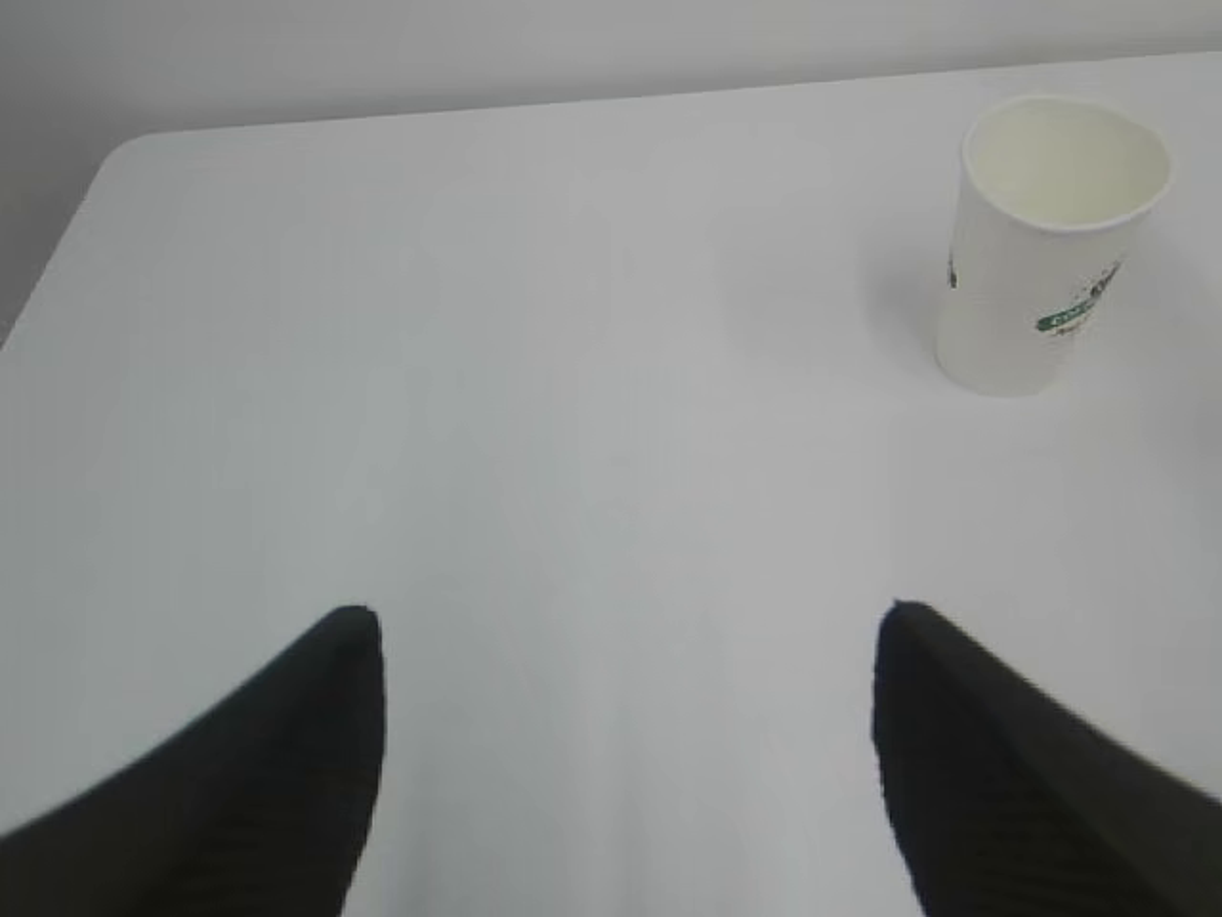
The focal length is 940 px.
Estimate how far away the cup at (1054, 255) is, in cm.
39.3
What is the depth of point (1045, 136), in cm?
41.8
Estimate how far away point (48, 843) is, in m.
0.070
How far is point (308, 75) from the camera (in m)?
0.644
